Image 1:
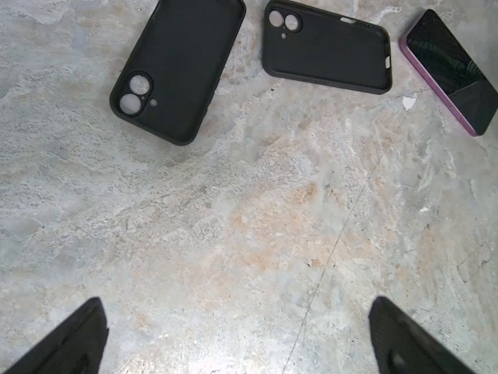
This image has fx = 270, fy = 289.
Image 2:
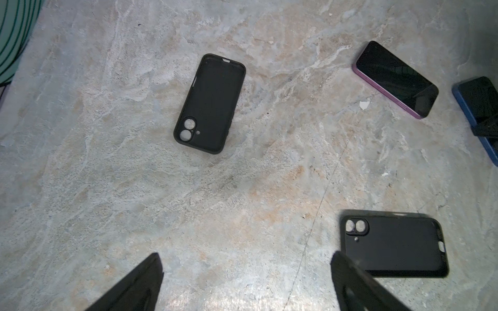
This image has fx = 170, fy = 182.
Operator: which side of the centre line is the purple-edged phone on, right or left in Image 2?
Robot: Right.
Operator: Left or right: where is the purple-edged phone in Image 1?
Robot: Right.
